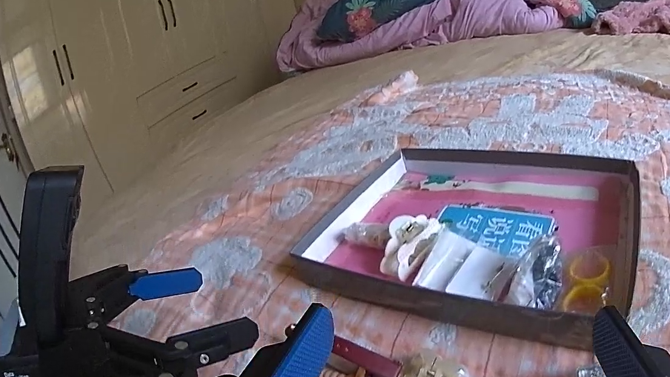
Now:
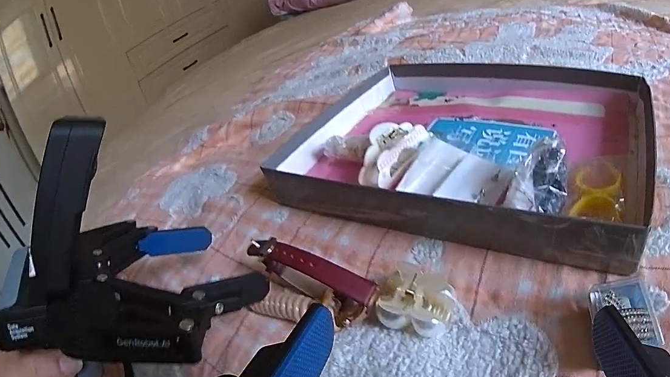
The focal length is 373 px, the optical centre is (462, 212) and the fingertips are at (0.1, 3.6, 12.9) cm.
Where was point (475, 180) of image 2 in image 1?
[483, 272]
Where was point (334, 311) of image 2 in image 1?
out of view
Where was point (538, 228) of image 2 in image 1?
[536, 319]
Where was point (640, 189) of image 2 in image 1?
[626, 274]
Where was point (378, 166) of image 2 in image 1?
[397, 257]
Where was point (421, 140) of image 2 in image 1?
[435, 232]
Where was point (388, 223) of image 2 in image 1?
[407, 309]
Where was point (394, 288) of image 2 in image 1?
[417, 368]
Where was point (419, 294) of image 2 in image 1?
[439, 375]
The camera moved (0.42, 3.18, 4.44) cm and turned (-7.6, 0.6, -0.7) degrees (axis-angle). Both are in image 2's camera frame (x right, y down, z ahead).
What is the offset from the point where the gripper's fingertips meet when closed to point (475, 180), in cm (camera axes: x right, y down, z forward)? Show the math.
Match in image 1: (483, 272)
Lens distortion: small
Corrected for the turn = (483, 272) rotated by (7.6, -0.6, 0.7) degrees = (478, 222)
Parallax in y = 222 - 180 = 42 px
Pixels from centre = 222 - 212 = 10 px
Depth = (focal length × move down - pixels from centre × move ahead) / parallax = (373 × 3.18 - 10 × 4.44) / 42 = (1186.14 - 44.4) / 42 = 1141.74 / 42 = 27.2 cm
Right of the camera = (x - centre x) × depth / focal length = (475 - 462) × 27.2 / 373 = 0.9 cm
Down from the camera = (y - centre y) × depth / focal length = (180 - 212) × 27.2 / 373 = -2.3 cm
Offset = (right, down, depth) - fingertips = (0.9, -2.3, 27.2) - (0.1, 3.6, 12.9) = (0.8, -5.9, 14.3) cm
Between the fingers? no
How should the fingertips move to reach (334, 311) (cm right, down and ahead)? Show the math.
Match in image 1: out of view, so can't triangulate
Estimated depth ≈ 21.1 cm
Right of the camera ≈ -7.8 cm
Down from the camera ≈ 6.0 cm
Offset = (right, down, depth) - fingertips = (-7.8, 6.0, 21.1) - (0.1, 3.6, 12.9) = (-7.9, 2.4, 8.2) cm
Between the fingers? no
